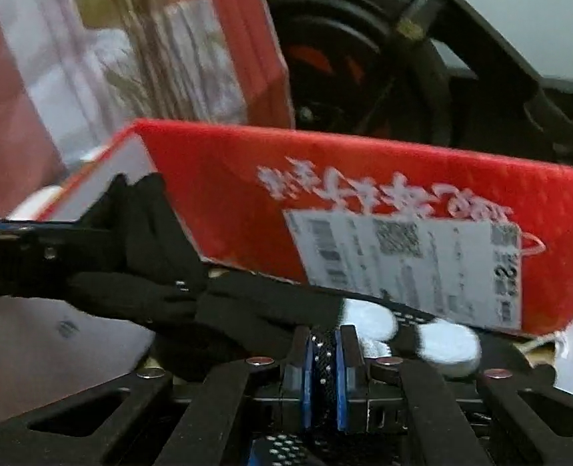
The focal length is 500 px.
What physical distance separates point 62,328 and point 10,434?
20.5cm

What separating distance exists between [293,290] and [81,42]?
1.461 ft

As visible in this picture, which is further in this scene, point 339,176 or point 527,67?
point 527,67

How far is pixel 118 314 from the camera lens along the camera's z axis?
19.0 centimetres

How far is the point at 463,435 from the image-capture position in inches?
2.68

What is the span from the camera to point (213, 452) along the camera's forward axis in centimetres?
6.8

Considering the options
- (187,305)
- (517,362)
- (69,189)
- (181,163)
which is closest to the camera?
(187,305)

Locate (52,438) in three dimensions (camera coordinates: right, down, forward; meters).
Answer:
(-0.038, 0.033, 0.069)

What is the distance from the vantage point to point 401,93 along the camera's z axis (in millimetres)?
772

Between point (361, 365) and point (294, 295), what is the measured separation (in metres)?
0.081

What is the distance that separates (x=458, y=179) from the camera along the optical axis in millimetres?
209

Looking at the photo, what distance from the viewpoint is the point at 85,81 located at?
516mm

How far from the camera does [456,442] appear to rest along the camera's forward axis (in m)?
0.066

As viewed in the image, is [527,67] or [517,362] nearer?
[517,362]

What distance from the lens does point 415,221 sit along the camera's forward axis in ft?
0.776

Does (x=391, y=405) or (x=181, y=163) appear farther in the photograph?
(x=181, y=163)

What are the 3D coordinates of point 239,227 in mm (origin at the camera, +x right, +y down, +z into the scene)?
(-29, -3, 307)

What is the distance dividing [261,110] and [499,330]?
57.0cm

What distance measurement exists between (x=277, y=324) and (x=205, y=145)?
0.125 meters

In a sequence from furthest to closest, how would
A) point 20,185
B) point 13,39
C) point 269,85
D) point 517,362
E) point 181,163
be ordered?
1. point 269,85
2. point 20,185
3. point 13,39
4. point 181,163
5. point 517,362

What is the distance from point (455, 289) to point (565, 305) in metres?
0.060

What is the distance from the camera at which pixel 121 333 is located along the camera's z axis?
290 mm

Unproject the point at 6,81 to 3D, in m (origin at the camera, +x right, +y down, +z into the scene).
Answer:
(-0.291, -0.151, 0.438)
